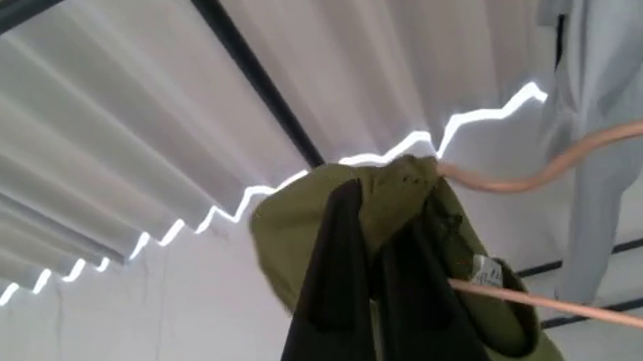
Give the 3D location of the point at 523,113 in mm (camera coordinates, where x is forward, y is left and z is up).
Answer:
(1421, -655, 215)

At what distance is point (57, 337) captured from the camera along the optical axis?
1615 millimetres

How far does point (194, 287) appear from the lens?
150.3 cm

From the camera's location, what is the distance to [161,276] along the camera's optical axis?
1.588 metres

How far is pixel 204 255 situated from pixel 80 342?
56.5cm

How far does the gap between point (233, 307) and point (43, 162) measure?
27.79 inches

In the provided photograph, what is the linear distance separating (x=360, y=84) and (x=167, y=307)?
3.276ft

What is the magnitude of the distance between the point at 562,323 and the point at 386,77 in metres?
0.787

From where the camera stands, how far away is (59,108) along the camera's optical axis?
1110mm

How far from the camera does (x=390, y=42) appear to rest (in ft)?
3.669

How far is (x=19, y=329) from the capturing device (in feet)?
5.618

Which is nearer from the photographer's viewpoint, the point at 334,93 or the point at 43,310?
the point at 334,93

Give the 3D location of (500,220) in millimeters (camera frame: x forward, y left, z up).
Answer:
(1213, -502, -112)

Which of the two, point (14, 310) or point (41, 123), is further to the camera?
point (14, 310)

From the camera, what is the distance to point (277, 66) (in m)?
1.143

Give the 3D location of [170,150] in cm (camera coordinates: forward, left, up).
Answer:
(130.7, 44.9, 8.9)

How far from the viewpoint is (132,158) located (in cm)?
130.2

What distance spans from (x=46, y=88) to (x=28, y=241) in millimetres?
740

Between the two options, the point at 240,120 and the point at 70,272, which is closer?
the point at 240,120

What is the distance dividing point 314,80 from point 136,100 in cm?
46.7

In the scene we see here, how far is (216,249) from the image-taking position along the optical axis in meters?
1.557
